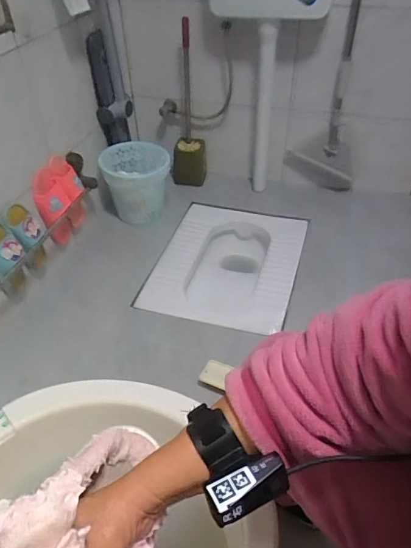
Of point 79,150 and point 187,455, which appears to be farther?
point 79,150

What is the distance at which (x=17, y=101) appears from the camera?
1137 mm

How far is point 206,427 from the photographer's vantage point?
1.202ft

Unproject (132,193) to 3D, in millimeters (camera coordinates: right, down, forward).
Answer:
(-237, -256, 1411)

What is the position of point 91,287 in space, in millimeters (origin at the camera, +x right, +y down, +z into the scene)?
(-356, 45, 1338)

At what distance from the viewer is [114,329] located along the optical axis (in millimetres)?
1144

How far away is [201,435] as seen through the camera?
0.361 meters

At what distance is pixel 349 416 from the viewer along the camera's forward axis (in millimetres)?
349

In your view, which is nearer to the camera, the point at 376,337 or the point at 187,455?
the point at 376,337

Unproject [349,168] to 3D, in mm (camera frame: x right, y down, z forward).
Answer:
(509, -371, 1550)

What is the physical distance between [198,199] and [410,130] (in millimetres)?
751

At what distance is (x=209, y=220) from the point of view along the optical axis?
153.4cm

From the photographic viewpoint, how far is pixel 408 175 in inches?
62.27

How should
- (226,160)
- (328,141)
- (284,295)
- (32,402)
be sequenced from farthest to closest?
(226,160) → (328,141) → (284,295) → (32,402)

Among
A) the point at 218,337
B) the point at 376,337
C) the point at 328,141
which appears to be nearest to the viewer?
the point at 376,337

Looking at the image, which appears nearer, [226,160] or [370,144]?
[370,144]

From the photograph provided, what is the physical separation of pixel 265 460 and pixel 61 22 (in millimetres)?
1232

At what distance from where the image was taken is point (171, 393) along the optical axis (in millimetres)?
747

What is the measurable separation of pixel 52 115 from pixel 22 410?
0.863 m

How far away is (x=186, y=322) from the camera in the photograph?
3.865ft

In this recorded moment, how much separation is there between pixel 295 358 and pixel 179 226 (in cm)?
115.8

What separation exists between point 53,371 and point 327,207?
1090mm

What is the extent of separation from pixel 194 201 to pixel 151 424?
0.998 meters
